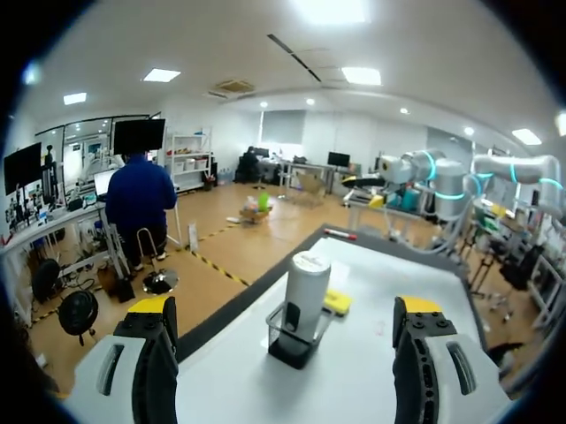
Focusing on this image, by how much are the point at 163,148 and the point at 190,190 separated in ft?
4.345

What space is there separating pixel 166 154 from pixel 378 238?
470.7 cm

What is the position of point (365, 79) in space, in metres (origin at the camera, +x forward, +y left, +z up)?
(2.361, -1.342, 2.399)

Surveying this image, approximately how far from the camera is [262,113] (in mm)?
5376

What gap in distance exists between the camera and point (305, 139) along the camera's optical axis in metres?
5.097

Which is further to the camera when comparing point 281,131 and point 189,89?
point 281,131

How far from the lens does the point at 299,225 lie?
289.8cm

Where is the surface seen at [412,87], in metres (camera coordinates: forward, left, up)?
(2.076, -2.155, 2.282)

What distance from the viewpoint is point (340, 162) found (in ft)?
15.083

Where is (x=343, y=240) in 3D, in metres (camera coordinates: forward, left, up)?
(0.722, -0.223, -0.088)

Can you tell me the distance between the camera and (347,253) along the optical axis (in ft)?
2.031

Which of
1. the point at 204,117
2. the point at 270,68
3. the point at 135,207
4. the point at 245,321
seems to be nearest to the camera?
the point at 245,321

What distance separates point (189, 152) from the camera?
397.7 centimetres

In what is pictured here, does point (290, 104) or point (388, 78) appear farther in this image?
point (290, 104)

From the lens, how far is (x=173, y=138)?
3419 millimetres

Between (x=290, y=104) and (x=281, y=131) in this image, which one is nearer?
(x=290, y=104)

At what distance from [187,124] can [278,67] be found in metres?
2.758

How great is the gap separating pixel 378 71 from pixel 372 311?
3.159 metres

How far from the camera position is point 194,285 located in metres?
1.402

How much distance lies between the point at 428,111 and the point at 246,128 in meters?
5.064

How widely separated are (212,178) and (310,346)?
500.1 cm

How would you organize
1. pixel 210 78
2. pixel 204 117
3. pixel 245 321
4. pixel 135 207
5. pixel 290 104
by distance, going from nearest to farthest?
pixel 245 321 < pixel 135 207 < pixel 210 78 < pixel 204 117 < pixel 290 104

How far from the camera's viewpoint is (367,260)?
585 millimetres
